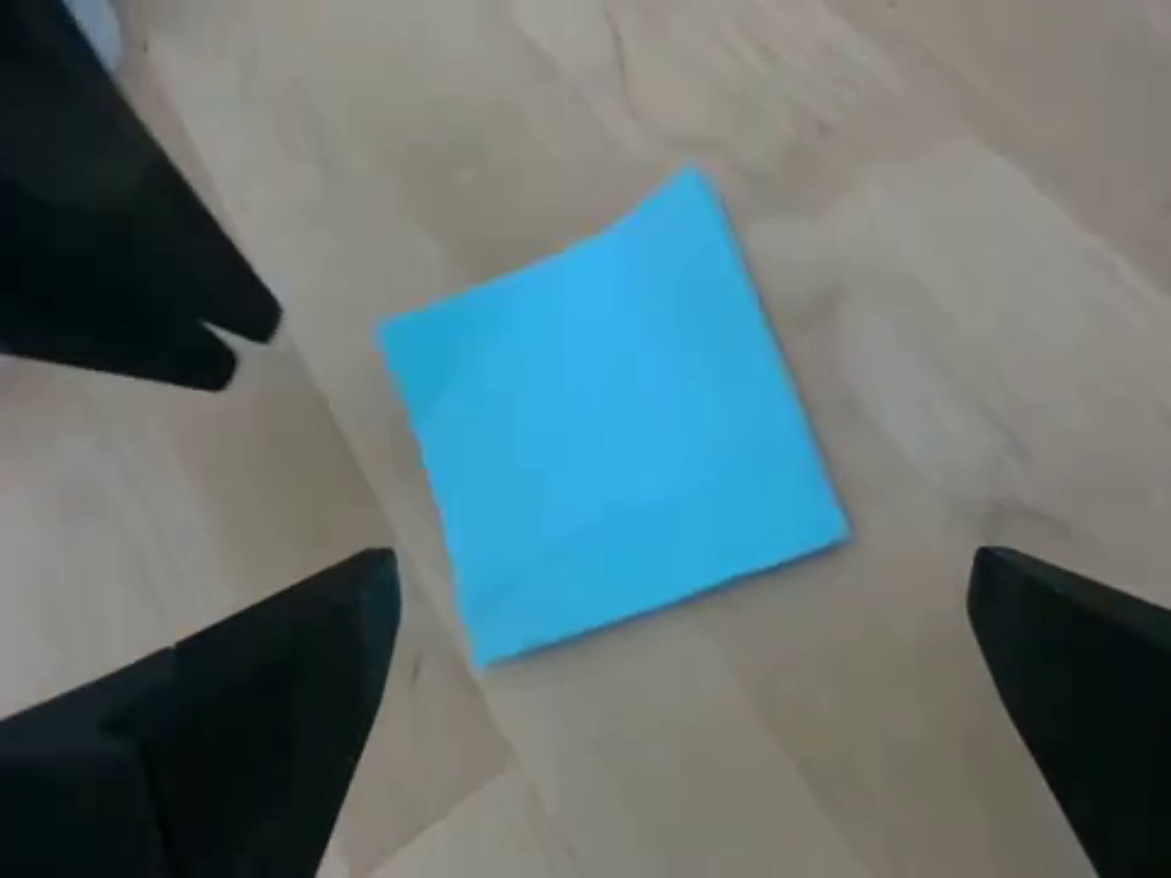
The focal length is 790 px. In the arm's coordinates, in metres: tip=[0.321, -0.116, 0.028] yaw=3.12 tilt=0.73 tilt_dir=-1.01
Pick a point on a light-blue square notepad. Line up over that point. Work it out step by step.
Light-blue square notepad: at (633, 486)
Going straight down, the gripper lands at: (748, 588)
Error right in the image: about -0.020 m
Error up in the image: about 0.020 m
Image right, in the arm's axes = (cos(yaw), sin(yaw)) = (cos(3.12), sin(3.12)) = (-1.000, 0.022)
Image up, in the arm's axes = (-sin(yaw), cos(yaw)) = (-0.022, -1.000)
Move = error right * image right + error up * image up = -0.020 * (-1.000, 0.022) + 0.020 * (-0.022, -1.000) = (0.020, -0.020) m
New position = tip + move = (0.321, -0.116) + (0.020, -0.020) = (0.341, -0.136) m
Length of the move = sqrt(0.020^2 + (-0.020)^2) = 0.028 m
Lined up before the move (within 0.02 m)? 0.028 >= 0.02, so no
